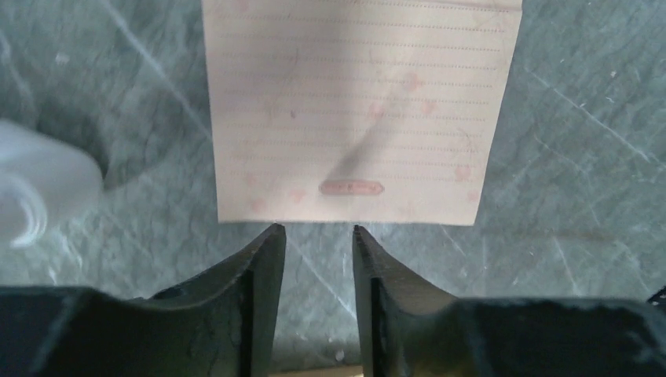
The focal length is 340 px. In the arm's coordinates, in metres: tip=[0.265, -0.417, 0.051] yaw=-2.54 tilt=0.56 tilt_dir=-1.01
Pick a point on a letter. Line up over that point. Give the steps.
Letter: pixel (362, 110)
Going straight down, the gripper lands at: (319, 201)
Offset right in the picture ≈ 0.021 m
Offset up in the picture ≈ 0.049 m
Picture right, in the arm's axes = (cos(yaw), sin(yaw)) = (cos(-2.54), sin(-2.54)) = (-0.824, -0.566)
Picture up, in the arm's axes = (-sin(yaw), cos(yaw)) = (0.566, -0.824)
Move = offset right × picture right + offset up × picture up = 0.021 × (-0.824, -0.566) + 0.049 × (0.566, -0.824) = (0.010, -0.052) m
New position = tip + move = (0.265, -0.417) + (0.010, -0.052) = (0.275, -0.469) m
Distance to move = √(0.010² + (-0.052)²) = 0.053 m
Already lined up (within 0.02 m)? 0.053 ≥ 0.02, so no
